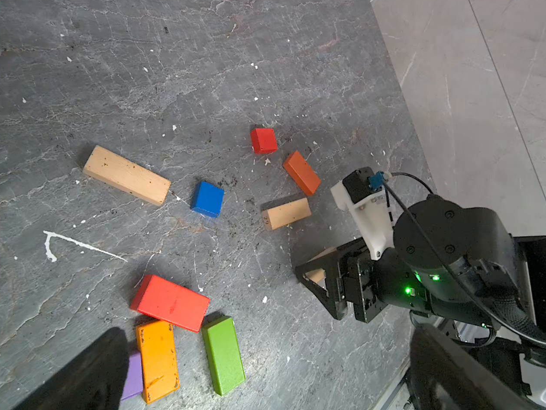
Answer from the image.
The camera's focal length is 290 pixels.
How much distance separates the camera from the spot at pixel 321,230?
44 cm.
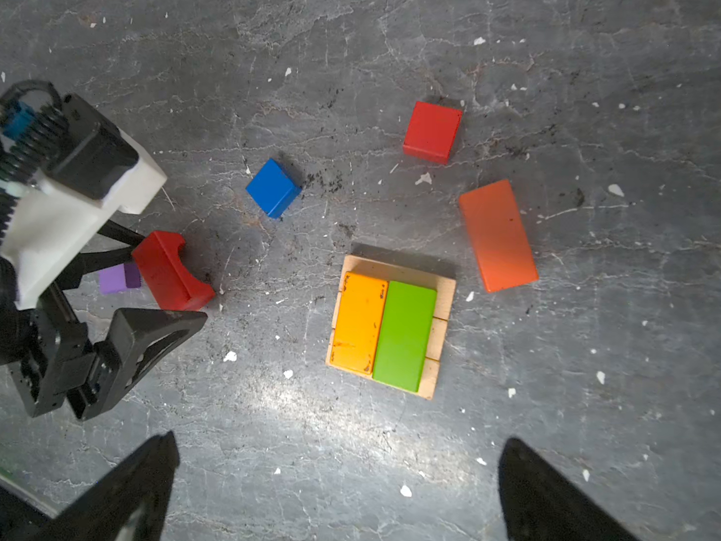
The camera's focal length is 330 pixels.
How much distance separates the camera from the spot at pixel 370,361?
21 cm.
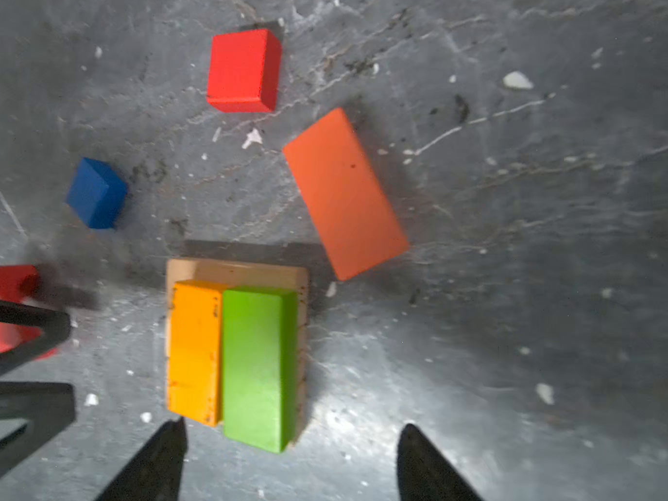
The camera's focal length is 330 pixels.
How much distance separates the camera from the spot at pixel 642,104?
12 cm.
